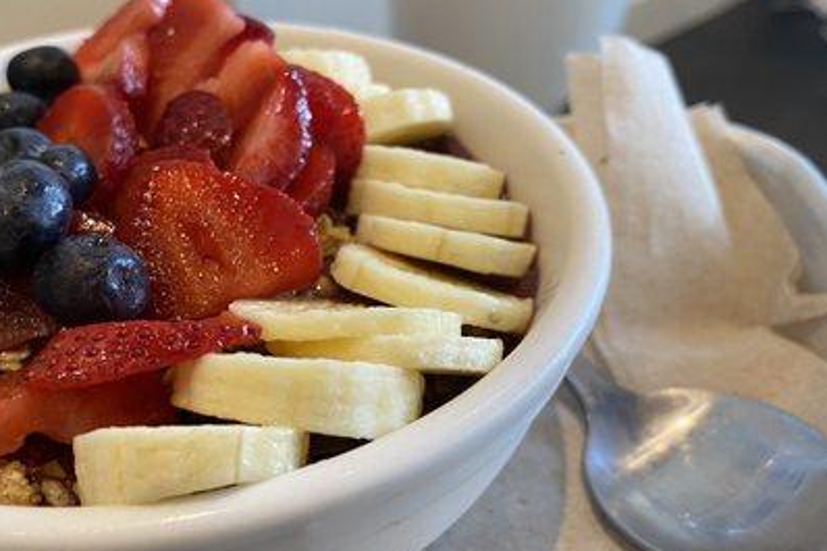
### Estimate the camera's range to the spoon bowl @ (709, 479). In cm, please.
23.2 cm

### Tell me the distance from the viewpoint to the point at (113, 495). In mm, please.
181 mm

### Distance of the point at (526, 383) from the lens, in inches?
7.6 in

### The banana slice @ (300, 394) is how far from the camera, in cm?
19.0 cm

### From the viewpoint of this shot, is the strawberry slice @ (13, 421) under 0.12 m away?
no

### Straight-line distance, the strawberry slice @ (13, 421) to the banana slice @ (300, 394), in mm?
37 mm

